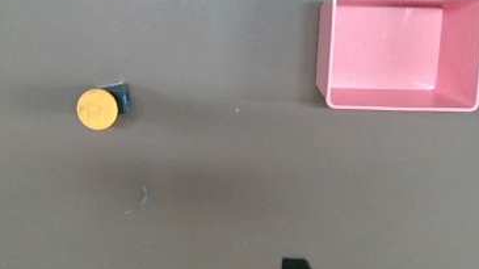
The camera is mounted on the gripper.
A gripper closing on the yellow button at column 97, row 110 needs an opening of about 4.0 centimetres.
From where the picture was taken, the pink bin at column 395, row 51 is about 53.9 centimetres away.
The camera sees the yellow button at column 97, row 110 at a depth of 47.8 centimetres.
